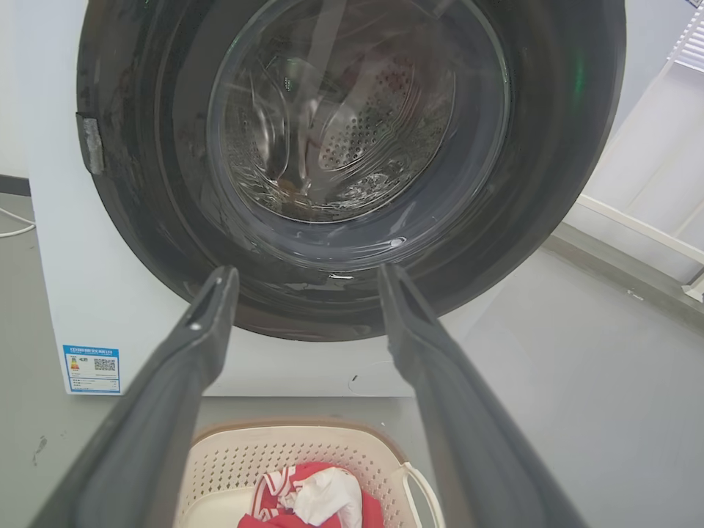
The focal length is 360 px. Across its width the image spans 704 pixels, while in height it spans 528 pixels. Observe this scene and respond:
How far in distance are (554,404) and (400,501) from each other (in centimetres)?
60.1

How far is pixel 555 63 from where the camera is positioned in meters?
0.336

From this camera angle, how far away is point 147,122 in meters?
0.284

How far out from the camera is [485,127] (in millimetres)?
392

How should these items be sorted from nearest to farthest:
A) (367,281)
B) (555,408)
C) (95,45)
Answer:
1. (95,45)
2. (367,281)
3. (555,408)

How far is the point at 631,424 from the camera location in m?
0.927

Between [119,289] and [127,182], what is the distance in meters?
0.162

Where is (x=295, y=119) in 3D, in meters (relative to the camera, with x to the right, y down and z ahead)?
(-0.062, -0.159, 0.385)

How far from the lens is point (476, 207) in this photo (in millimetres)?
434

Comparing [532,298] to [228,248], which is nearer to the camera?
[228,248]

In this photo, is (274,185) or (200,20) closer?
(200,20)

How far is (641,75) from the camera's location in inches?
16.06

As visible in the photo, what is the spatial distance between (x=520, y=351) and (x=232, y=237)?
0.905 metres

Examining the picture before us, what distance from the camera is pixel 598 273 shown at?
164.1 cm

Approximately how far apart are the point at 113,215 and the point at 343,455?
0.435 metres

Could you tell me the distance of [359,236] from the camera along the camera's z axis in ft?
1.552

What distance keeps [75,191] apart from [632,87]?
607 mm

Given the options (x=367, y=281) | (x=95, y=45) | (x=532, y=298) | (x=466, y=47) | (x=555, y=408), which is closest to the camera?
(x=95, y=45)

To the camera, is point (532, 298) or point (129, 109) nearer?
point (129, 109)

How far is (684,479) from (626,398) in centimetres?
21.4

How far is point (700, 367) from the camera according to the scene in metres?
1.261

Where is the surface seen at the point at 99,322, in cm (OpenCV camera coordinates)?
(-32.1, 7.5, 42.6)

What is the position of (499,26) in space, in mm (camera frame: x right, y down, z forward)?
(130, -211, 319)
